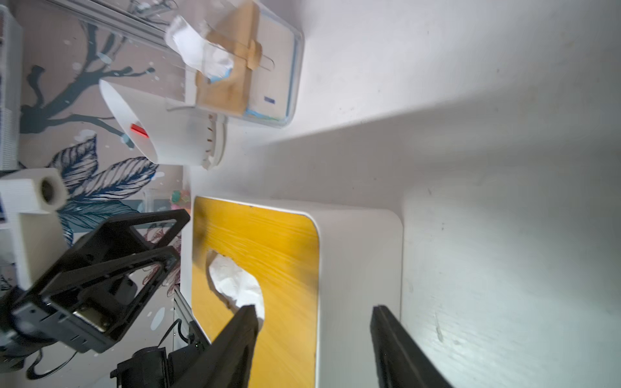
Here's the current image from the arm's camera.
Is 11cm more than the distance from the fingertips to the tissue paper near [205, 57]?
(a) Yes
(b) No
(b) No
